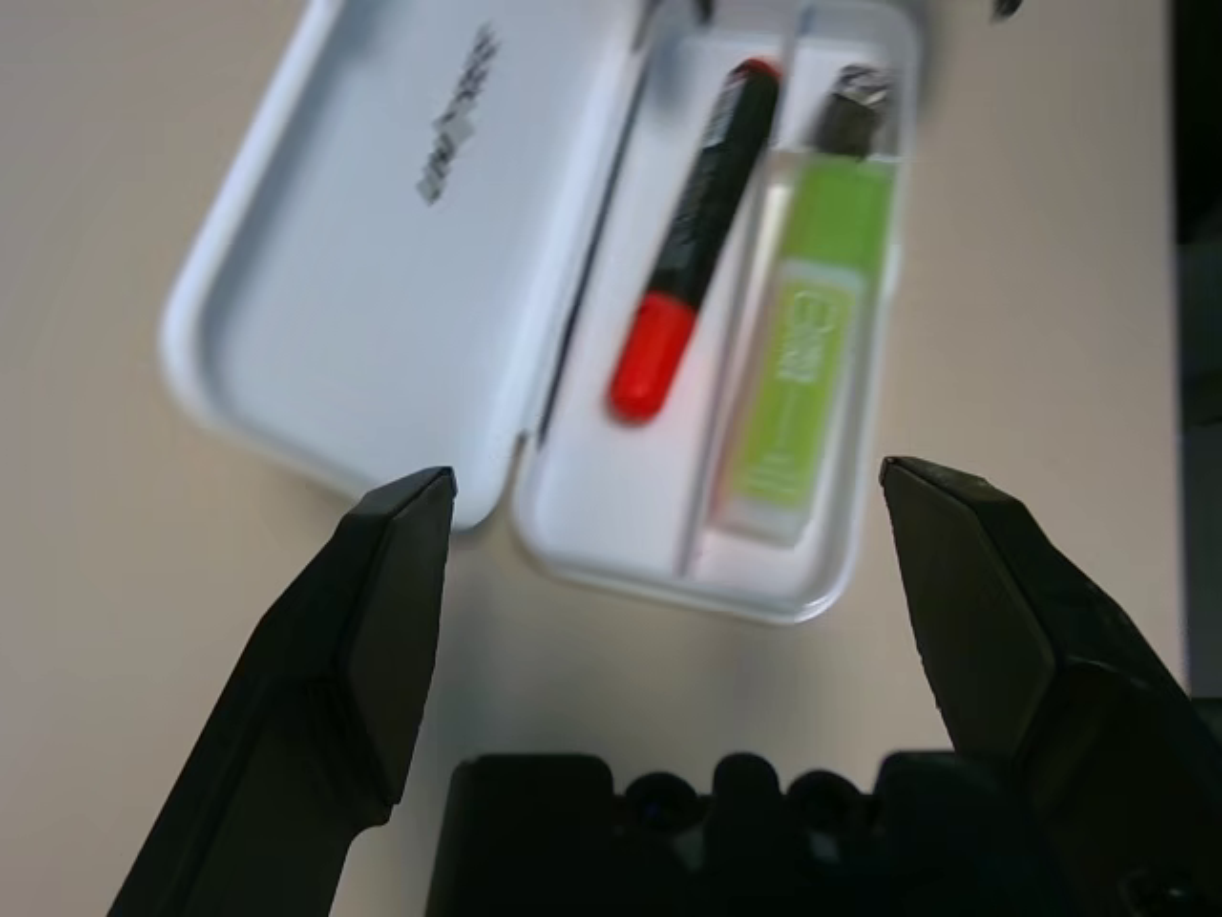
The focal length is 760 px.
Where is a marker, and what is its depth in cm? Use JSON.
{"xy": [736, 134], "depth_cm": 21.6}
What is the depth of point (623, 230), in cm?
22.0
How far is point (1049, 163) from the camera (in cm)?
22.5
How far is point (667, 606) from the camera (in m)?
0.183
